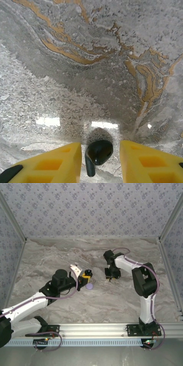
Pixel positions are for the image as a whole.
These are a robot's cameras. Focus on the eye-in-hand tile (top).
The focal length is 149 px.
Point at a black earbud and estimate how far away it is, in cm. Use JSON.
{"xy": [99, 152], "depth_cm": 9.1}
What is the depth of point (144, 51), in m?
0.077
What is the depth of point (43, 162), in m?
0.069
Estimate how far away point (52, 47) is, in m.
0.077
